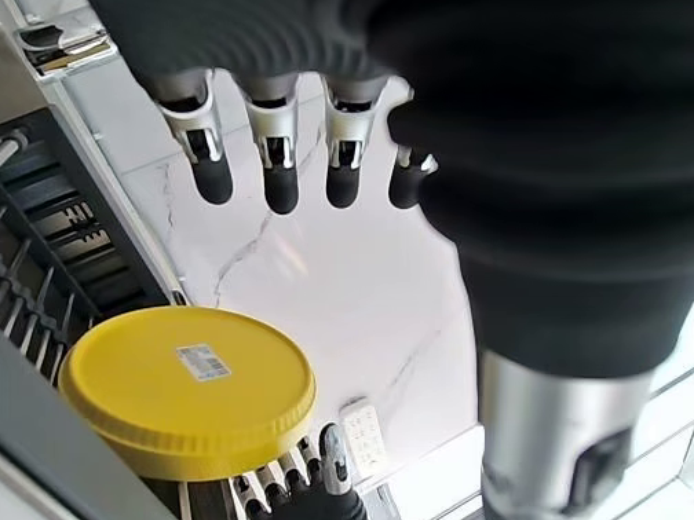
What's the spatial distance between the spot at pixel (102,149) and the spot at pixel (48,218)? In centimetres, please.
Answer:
17.4cm
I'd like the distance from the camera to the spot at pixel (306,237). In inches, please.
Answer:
27.2in
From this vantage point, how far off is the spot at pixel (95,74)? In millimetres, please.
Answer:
504mm
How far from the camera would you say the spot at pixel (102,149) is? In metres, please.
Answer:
0.530m
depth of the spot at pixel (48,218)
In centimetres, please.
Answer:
38.7cm
